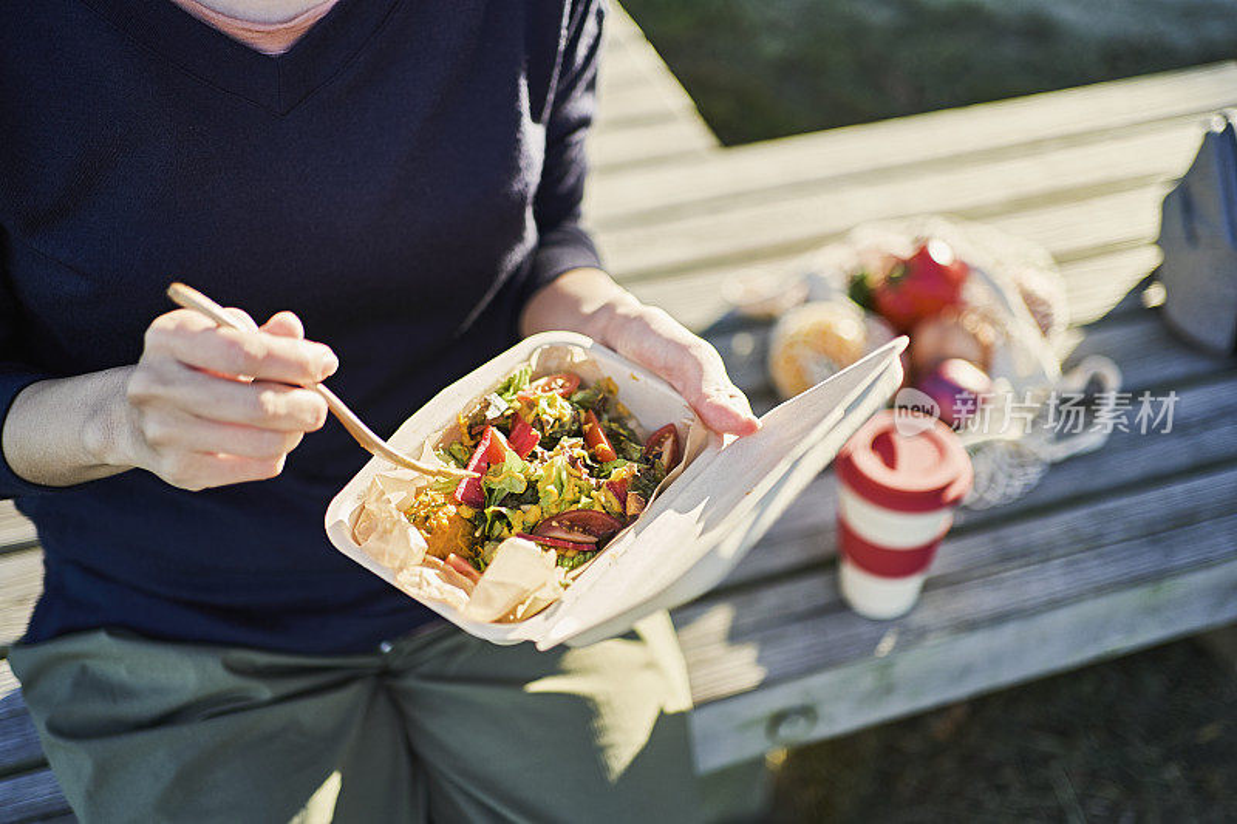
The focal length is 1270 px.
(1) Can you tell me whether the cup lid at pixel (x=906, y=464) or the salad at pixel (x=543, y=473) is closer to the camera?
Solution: salad
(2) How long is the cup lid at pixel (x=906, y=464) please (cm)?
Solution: 8.5
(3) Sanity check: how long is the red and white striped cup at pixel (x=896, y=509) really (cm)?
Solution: 13.1
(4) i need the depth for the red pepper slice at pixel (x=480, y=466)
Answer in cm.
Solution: 64.0
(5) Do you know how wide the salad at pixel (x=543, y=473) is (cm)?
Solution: 14.2
